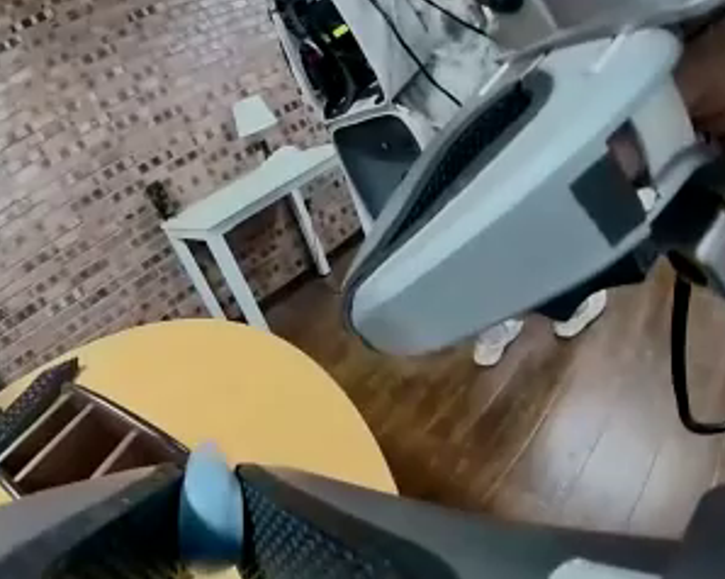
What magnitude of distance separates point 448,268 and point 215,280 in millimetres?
1920

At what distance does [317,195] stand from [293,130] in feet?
1.417

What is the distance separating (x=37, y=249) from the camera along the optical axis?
46.69 inches

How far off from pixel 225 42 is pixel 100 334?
1.742m

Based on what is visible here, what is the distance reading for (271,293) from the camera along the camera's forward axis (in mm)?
2145

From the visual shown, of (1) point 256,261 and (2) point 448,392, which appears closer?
(2) point 448,392

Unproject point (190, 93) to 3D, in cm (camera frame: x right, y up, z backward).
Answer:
(-80.7, 104.1, -162.0)

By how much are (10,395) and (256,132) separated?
1690mm

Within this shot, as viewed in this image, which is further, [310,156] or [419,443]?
[310,156]

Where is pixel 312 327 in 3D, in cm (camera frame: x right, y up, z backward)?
(-24.5, -19.2, -188.2)

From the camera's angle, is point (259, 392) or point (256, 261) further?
point (256, 261)

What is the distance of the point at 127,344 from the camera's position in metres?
0.565

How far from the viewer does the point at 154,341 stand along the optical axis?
1.764 ft

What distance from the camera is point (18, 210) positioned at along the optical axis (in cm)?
109.8

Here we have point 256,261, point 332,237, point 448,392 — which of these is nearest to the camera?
point 448,392

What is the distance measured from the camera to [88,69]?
1228mm

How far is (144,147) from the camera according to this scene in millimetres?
1488

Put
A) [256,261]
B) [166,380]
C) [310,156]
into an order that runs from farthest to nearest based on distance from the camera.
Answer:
1. [256,261]
2. [310,156]
3. [166,380]

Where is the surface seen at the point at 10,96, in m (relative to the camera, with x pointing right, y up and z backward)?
(-1.439, 0.912, -0.988)

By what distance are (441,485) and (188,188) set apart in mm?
1677

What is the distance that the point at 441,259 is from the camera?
3.48 inches

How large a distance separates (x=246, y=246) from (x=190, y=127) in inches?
28.42

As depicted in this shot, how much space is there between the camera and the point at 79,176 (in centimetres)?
128.0
